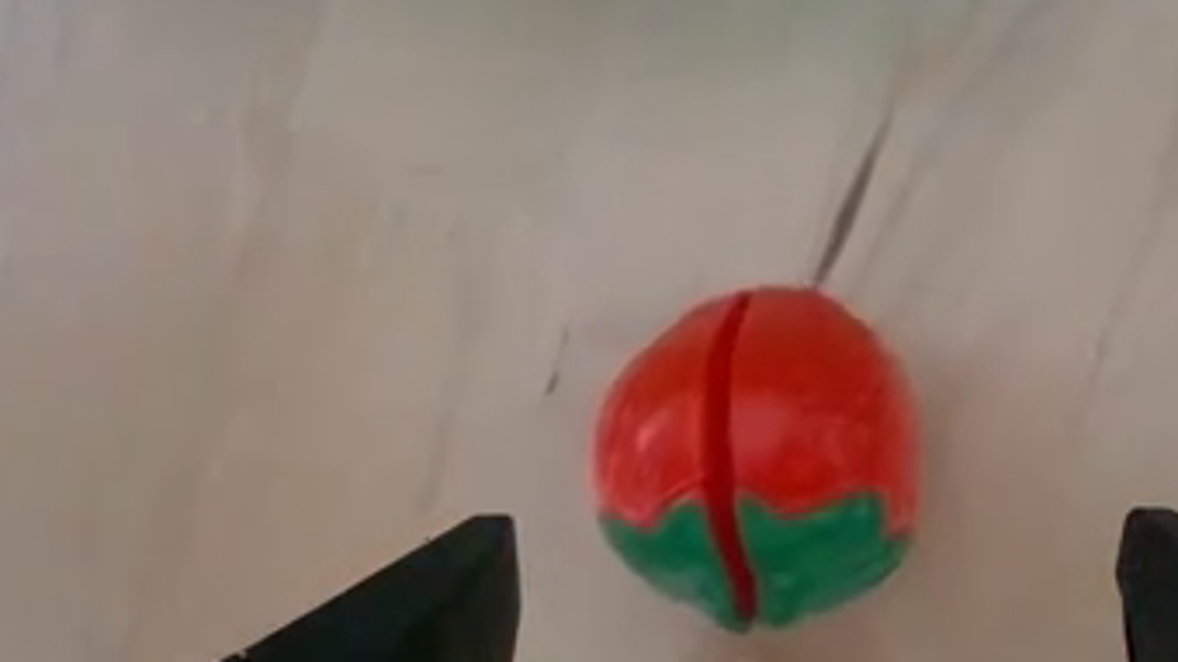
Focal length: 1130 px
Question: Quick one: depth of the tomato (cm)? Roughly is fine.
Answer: 13 centimetres.

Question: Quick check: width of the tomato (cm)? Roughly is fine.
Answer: 4 centimetres.

